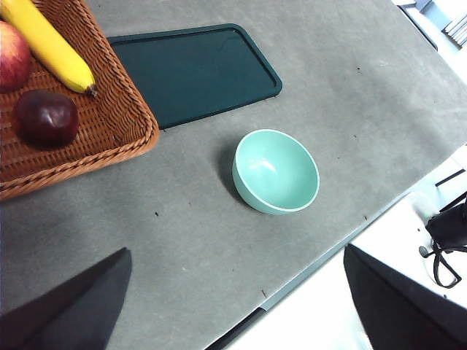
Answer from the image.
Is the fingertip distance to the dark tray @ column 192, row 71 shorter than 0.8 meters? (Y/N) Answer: Y
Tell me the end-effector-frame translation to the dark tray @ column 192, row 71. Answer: In the end effector's own frame, reaching the dark tray @ column 192, row 71 takes a move of 0.074 meters to the left, 0.042 meters up and 0.439 meters forward.
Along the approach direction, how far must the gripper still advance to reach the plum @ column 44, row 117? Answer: 0.217 meters more.
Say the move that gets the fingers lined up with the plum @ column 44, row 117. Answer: Move 0.189 meters to the left and 0.011 meters up.
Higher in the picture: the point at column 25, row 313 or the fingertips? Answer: In the picture, the fingertips appear higher than the point at column 25, row 313.
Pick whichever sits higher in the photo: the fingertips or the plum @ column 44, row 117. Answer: In the photo, the plum @ column 44, row 117 appears higher than the fingertips.
